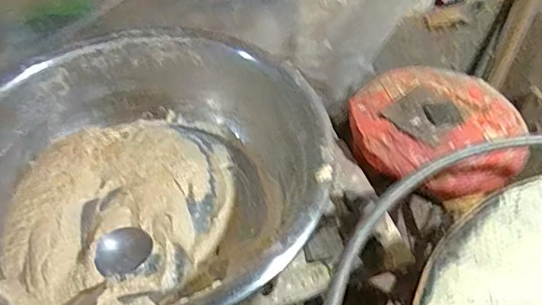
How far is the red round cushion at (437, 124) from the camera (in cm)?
98.6
